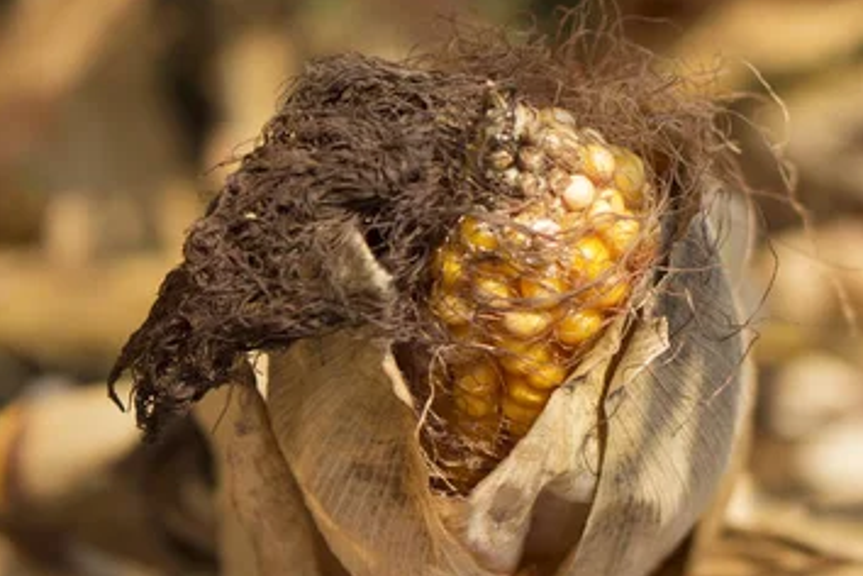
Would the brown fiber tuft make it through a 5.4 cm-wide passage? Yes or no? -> yes
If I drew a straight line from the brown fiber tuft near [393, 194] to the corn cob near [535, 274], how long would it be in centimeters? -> 1.9 cm
